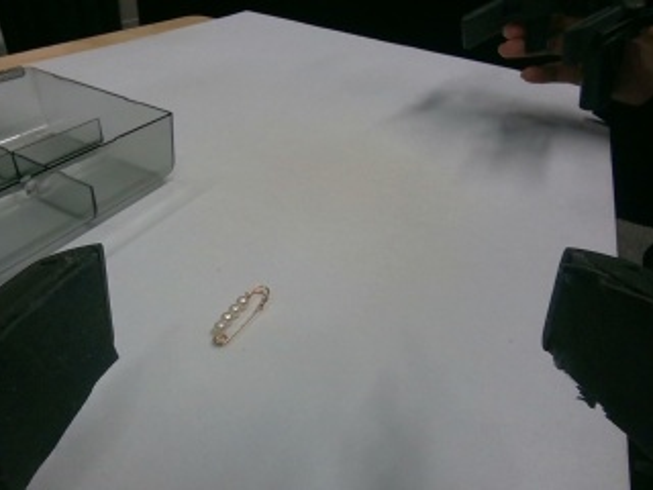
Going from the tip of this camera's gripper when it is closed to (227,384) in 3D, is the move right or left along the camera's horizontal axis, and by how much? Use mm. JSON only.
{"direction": "left", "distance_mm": 37}

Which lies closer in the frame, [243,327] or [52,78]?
[243,327]

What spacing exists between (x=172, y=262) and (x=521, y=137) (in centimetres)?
32.7

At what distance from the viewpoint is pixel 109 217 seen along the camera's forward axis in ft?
0.753

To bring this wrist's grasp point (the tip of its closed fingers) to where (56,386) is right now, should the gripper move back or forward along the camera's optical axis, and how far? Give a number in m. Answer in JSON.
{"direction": "back", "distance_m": 0.047}

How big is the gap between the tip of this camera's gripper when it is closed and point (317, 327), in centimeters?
8.6

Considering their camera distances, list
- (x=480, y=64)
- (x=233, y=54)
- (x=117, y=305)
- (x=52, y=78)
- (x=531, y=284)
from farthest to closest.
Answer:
(x=480, y=64), (x=233, y=54), (x=52, y=78), (x=531, y=284), (x=117, y=305)

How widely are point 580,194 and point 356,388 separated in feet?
0.818

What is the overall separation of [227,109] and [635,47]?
0.336 metres

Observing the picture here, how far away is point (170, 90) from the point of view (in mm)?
383

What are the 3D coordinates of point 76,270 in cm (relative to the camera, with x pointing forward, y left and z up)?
(7.2, 4.3, -0.4)

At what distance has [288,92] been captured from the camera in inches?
16.42

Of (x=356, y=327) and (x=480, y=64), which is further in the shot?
(x=480, y=64)

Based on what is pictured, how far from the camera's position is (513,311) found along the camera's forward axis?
0.735ft

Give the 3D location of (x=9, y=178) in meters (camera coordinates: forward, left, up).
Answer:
(0.231, 0.178, 0.037)

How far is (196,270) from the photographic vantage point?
21.0cm

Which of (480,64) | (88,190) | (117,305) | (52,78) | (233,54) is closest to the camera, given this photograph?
(117,305)

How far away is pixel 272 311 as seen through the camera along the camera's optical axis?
198 millimetres

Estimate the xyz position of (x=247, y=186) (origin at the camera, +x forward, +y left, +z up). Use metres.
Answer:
(0.277, 0.050, 0.037)

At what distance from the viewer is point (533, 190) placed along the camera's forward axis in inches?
12.91

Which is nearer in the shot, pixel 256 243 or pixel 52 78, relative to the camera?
pixel 256 243

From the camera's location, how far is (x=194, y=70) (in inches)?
17.12

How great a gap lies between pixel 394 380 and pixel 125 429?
0.334 ft

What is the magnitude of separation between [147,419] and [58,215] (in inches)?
4.28

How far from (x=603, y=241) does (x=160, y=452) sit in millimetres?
277

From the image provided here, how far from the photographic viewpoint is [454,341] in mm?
201

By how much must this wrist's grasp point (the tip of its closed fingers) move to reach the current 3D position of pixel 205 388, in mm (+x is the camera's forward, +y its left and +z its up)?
(48, 44, -46)
